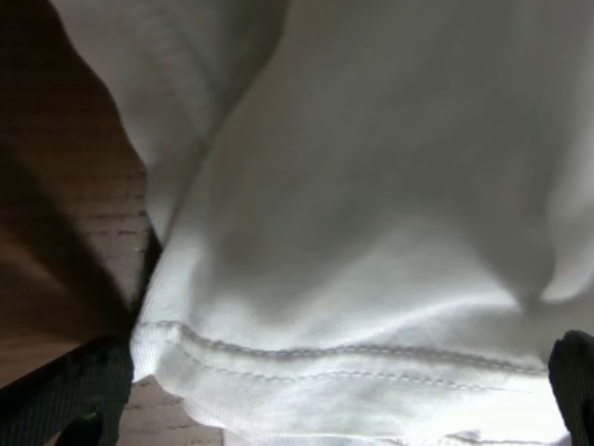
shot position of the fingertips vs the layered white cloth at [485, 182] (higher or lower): lower
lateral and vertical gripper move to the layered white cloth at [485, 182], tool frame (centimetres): right by 3.1, then up by 3.3
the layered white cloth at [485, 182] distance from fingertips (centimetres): 4.9
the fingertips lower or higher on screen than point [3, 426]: higher
